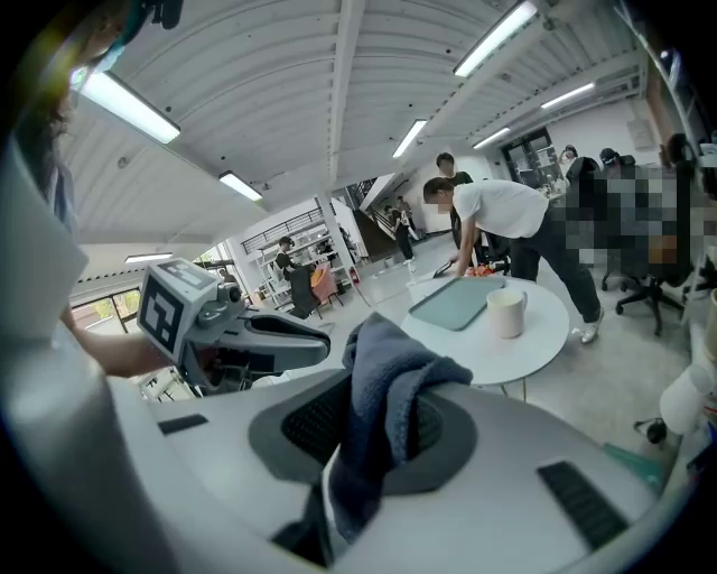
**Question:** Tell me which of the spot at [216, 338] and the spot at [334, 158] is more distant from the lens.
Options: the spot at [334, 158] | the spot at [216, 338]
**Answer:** the spot at [334, 158]

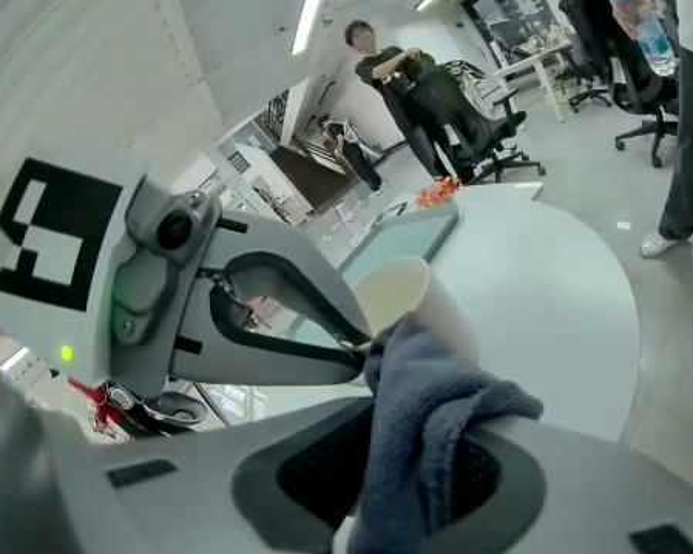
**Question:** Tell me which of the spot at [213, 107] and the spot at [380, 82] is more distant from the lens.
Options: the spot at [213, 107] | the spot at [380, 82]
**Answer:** the spot at [213, 107]

